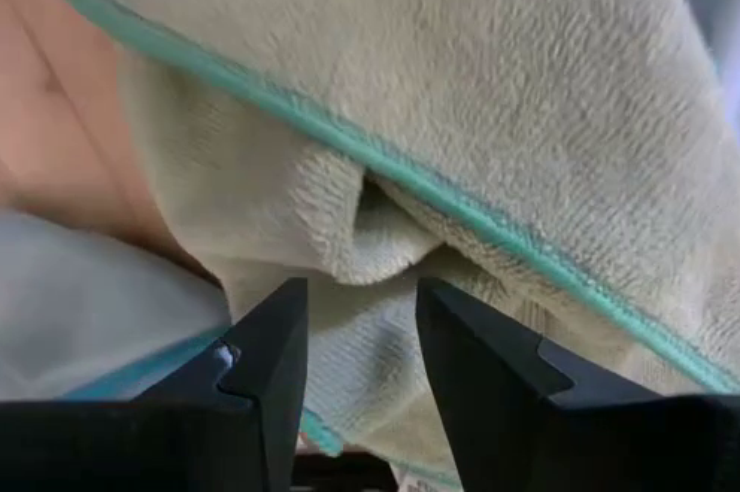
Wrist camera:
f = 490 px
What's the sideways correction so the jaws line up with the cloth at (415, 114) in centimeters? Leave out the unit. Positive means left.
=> -0.7
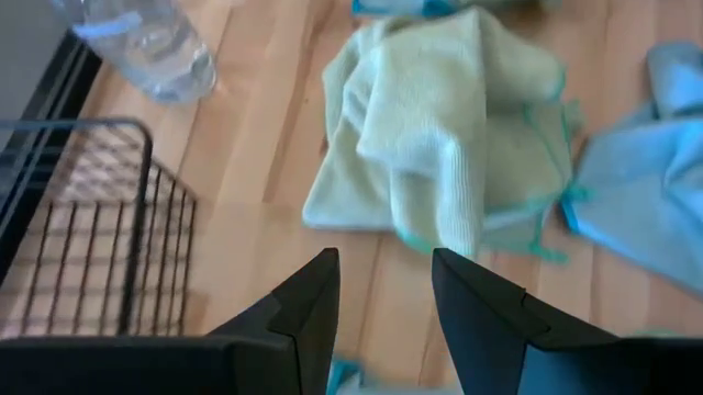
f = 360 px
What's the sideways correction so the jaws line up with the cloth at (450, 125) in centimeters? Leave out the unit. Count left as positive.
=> -4.9
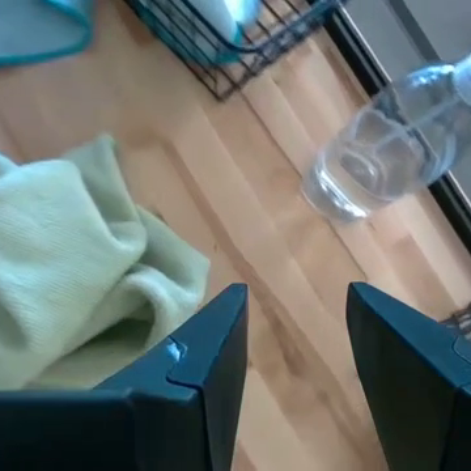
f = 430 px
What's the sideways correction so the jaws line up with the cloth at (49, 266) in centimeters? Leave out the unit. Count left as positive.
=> 13.6
